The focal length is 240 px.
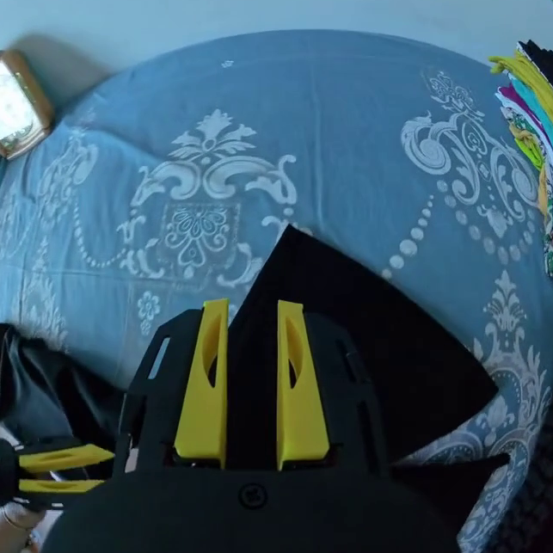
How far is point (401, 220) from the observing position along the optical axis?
243mm

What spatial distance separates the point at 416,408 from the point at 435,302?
108mm

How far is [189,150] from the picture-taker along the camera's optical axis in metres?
0.310

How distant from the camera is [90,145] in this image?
0.369 metres

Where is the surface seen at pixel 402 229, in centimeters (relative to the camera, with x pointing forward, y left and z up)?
(24.1, -13.6, 5.3)

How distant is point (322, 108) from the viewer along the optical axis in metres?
0.288

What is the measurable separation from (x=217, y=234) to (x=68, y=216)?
331mm

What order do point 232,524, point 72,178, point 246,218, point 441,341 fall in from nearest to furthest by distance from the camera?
point 232,524 < point 441,341 < point 246,218 < point 72,178

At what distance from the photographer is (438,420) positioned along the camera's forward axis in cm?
18.8

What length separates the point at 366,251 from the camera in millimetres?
244

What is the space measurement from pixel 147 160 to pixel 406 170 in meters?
0.360

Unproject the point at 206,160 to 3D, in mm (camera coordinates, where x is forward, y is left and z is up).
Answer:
(301, 90, 159)

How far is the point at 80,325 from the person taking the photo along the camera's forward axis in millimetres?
290

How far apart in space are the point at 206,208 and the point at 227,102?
0.616ft

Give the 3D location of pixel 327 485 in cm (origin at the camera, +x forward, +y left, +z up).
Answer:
(4.1, -1.3, -4.7)

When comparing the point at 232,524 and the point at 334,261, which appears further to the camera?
the point at 334,261

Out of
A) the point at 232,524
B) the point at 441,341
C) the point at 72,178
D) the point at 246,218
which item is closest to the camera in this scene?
the point at 232,524

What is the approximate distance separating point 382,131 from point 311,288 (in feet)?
0.742

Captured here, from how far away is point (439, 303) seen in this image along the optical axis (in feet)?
0.715

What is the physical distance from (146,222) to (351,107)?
0.321 metres

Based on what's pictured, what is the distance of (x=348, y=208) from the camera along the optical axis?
256 mm

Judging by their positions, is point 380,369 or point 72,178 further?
point 72,178

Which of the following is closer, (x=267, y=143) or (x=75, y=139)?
(x=267, y=143)
